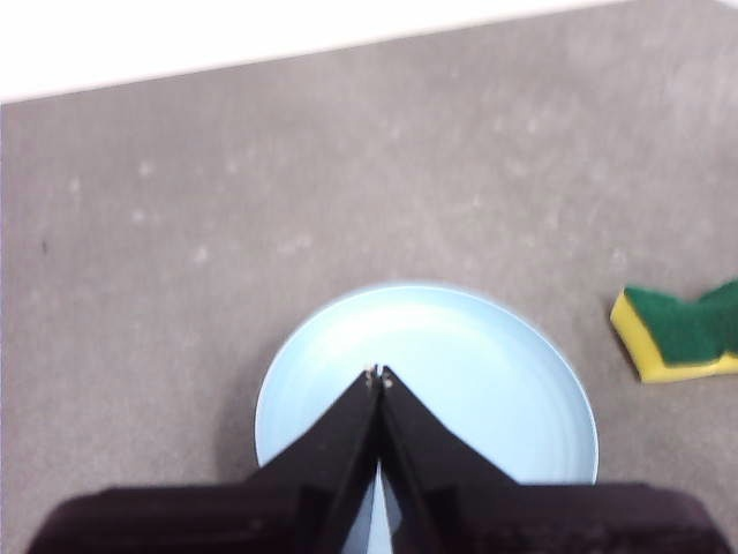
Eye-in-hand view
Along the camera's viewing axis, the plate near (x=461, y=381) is 36 centimetres out.
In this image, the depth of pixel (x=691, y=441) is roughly 34 centimetres.
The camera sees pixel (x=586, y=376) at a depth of 37 centimetres.
